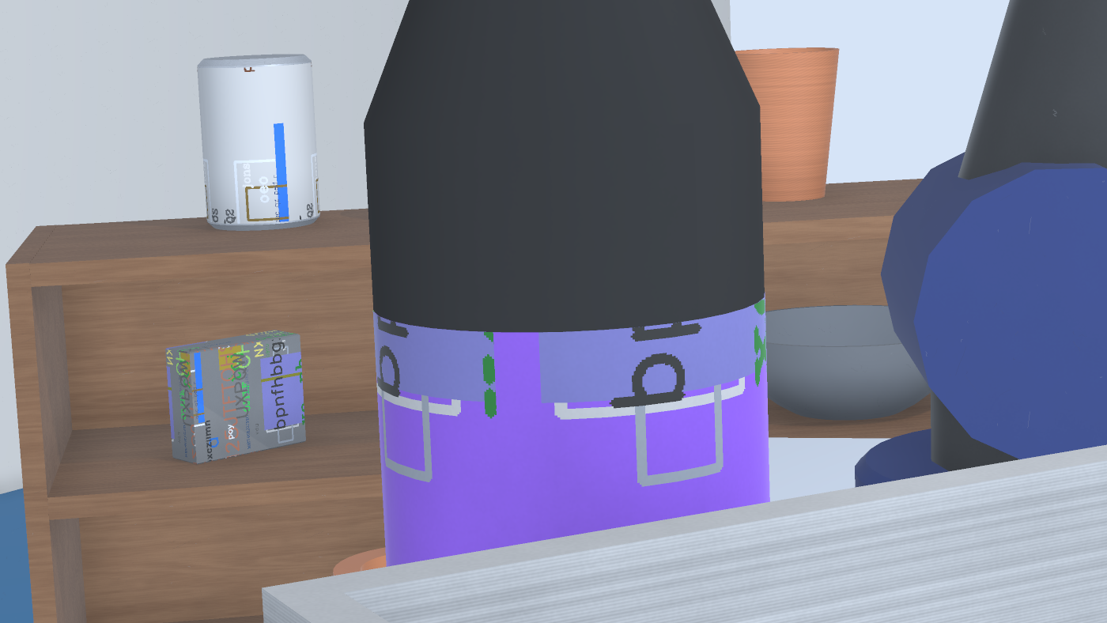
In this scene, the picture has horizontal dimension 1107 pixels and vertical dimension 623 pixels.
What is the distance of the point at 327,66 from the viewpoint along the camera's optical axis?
4.450 metres

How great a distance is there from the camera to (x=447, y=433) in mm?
401

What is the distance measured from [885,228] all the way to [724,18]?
4307mm

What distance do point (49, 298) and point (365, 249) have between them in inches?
8.95

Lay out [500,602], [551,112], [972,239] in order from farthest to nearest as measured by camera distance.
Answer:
1. [972,239]
2. [551,112]
3. [500,602]

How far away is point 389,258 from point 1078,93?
379 millimetres

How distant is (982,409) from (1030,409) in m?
0.016

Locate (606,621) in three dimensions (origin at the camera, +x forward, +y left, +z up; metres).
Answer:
(0.362, -0.009, -0.051)

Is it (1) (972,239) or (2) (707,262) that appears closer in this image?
(2) (707,262)

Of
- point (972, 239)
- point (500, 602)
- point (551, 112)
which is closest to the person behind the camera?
point (500, 602)

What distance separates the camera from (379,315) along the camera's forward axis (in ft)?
1.364

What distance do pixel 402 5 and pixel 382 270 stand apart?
4267 mm

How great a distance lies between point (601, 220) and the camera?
388 millimetres

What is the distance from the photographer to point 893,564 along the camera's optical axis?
387 millimetres

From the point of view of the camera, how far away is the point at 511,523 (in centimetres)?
39.8

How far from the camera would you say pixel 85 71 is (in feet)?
12.947

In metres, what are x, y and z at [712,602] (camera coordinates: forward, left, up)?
(0.371, -0.027, -0.049)

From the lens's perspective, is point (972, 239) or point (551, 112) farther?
point (972, 239)

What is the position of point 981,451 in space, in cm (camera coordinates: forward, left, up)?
(74.9, -14.6, -4.8)

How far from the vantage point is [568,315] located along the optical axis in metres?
0.390

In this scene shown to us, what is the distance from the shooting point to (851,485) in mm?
894

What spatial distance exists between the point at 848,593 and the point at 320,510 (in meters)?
1.187

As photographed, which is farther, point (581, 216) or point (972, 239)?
point (972, 239)
